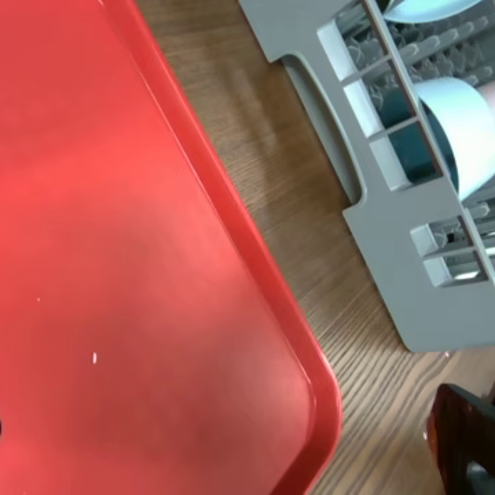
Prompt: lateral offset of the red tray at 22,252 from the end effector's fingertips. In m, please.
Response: 0.107 m to the left

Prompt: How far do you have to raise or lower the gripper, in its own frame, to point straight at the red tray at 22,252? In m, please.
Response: 0.038 m down

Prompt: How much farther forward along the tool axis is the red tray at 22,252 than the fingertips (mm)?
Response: 149 mm

